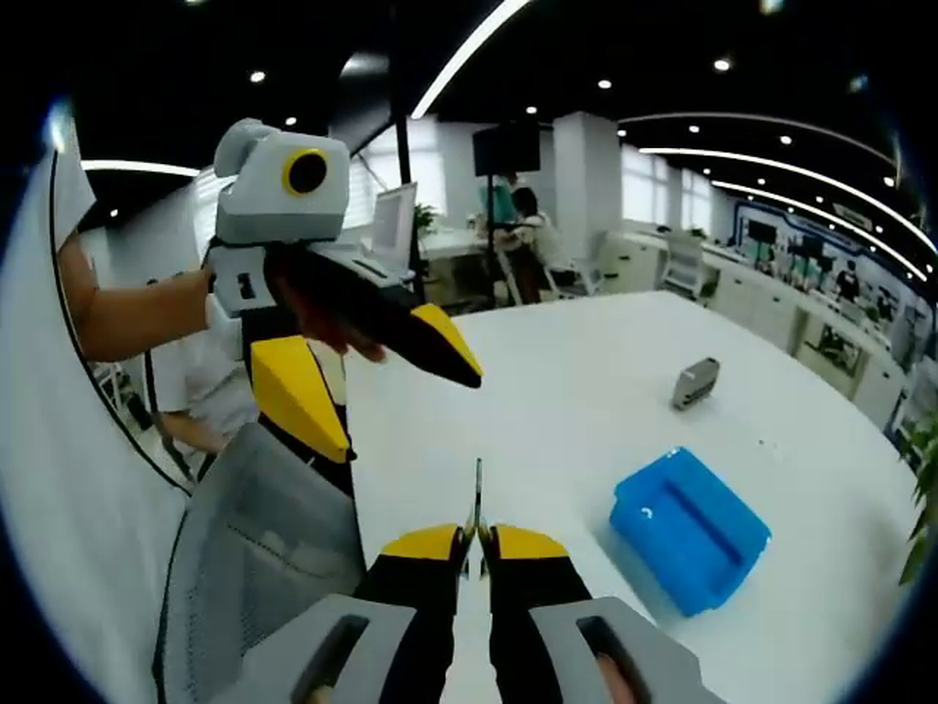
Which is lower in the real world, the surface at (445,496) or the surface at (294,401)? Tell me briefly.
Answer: The surface at (445,496) is lower.
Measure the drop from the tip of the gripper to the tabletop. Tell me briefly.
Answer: The tips are 17.0cm up.
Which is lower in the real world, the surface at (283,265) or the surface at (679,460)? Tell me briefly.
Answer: It's the surface at (679,460).
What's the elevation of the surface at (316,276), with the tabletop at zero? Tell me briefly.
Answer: Its height is 25.9cm.
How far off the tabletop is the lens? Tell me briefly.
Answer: It's 28.9cm up.
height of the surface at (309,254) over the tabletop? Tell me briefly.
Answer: Its height is 27.2cm.
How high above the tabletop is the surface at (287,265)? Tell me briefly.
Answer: It's 26.9cm up.
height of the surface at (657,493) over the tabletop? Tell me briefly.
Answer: Its height is 0.0cm.
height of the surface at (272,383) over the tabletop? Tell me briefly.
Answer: Its height is 23.9cm.
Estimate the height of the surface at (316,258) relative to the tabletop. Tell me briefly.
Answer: It's 27.0cm up.
